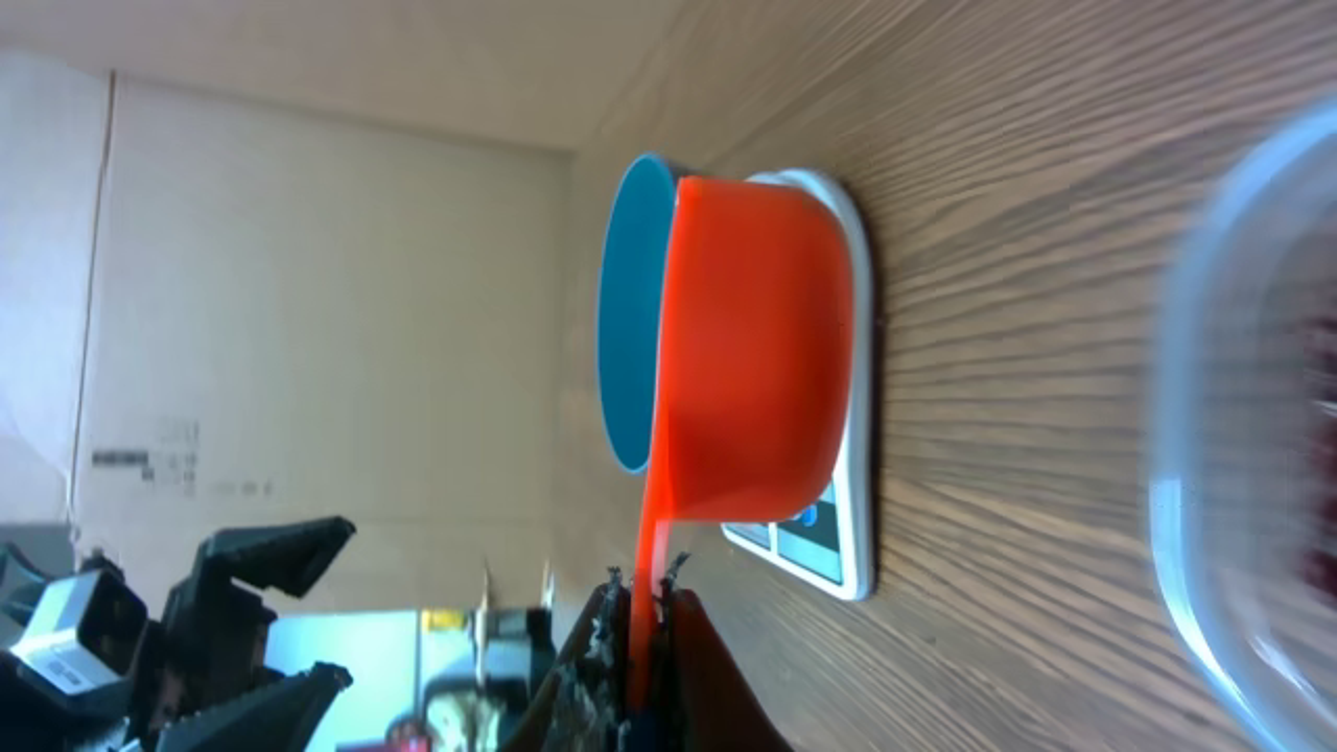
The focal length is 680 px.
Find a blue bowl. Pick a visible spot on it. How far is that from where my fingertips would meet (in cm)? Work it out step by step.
Where the fingertips would meet: at (661, 621), depth: about 9.5 cm
Blue bowl: at (648, 191), depth: about 38.8 cm
Ahead = object depth - fingertip depth = 38.8 - 9.5 = 29.3 cm
Right of the fingertips: about -0.8 cm
Down from the fingertips: about -13.9 cm
Distance = sqrt(ahead^2 + right^2 + down^2) = sqrt(29.3^2 + (-0.8)^2 + (-13.9)^2) = 32.4 cm
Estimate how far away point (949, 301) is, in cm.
28.4
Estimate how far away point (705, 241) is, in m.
0.103
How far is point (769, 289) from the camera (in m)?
0.101
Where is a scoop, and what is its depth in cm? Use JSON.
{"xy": [759, 278], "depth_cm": 10.1}
